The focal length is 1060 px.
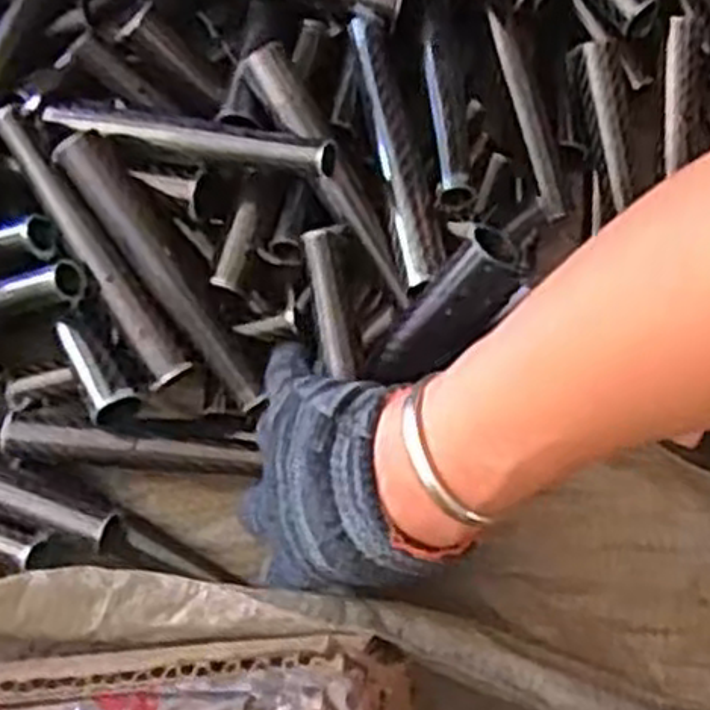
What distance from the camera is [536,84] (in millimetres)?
562

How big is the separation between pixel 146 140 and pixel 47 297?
0.088 meters

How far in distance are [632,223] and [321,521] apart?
19.3cm

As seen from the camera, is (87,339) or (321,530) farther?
(87,339)

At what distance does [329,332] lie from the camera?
1.628 ft

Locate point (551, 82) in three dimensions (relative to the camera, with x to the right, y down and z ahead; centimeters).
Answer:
(10.7, -14.8, 56.6)

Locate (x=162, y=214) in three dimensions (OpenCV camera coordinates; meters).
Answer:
(-0.093, -0.069, 0.527)

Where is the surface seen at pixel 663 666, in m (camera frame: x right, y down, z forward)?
(0.152, 0.154, 0.514)

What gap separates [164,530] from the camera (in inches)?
21.71

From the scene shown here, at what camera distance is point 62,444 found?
529 mm

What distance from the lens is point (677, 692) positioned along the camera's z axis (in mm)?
499

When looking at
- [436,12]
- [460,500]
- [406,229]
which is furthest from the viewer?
[436,12]

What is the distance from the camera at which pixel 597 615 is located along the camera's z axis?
0.523 metres

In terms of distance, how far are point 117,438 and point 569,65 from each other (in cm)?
30.5

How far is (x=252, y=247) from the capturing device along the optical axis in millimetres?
519

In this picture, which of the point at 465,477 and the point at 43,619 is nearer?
the point at 465,477

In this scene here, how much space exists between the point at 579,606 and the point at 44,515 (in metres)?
0.262

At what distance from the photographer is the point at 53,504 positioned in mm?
515

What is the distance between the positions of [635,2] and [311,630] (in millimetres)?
357

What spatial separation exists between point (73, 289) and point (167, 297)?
0.042 metres

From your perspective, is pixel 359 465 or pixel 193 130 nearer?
pixel 359 465

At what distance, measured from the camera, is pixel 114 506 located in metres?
0.559

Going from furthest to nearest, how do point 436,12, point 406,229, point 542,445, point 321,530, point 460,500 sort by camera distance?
point 436,12
point 406,229
point 321,530
point 460,500
point 542,445
